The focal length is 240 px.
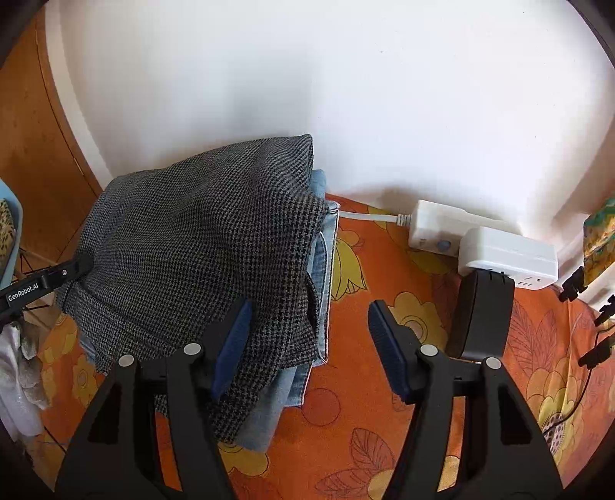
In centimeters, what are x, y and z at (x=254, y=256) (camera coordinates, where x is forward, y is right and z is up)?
(11.8, -2.7, -0.6)

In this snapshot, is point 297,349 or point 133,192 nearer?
point 297,349

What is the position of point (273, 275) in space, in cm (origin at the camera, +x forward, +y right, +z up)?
(11.2, -1.7, -1.5)

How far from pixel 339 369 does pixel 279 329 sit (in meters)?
0.080

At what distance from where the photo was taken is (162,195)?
0.167 metres

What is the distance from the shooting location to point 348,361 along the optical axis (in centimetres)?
15.8

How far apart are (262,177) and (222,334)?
0.300ft

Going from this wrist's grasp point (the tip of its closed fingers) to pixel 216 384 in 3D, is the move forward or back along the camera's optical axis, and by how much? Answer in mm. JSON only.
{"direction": "back", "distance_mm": 65}

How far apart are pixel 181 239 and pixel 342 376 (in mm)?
145

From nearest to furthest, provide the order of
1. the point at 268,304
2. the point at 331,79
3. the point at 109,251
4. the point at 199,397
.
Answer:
the point at 199,397 < the point at 268,304 < the point at 109,251 < the point at 331,79

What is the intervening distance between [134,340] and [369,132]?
24.0 centimetres

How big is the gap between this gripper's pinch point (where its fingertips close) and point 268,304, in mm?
30

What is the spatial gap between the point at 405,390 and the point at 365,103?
201 millimetres

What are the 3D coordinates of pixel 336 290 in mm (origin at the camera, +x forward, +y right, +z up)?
(197, 23, -40)

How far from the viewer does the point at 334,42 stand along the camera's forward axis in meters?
0.140

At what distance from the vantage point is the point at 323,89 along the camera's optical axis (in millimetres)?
179

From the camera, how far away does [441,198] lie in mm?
199

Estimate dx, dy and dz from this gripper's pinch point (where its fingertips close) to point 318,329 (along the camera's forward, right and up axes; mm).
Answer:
(33, 6, -25)

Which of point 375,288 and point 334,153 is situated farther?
point 334,153

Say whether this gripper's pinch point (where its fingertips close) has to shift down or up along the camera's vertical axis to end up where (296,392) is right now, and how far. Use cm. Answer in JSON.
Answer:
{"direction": "down", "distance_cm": 6.3}

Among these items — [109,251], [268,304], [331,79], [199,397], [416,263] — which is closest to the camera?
[199,397]

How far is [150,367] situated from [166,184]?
0.160 m

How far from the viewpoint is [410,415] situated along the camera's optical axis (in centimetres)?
12.4

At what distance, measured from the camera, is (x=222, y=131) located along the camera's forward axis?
0.276 m

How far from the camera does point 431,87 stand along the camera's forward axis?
0.133 metres

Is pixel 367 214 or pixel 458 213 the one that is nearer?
pixel 458 213

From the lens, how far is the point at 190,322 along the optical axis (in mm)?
112
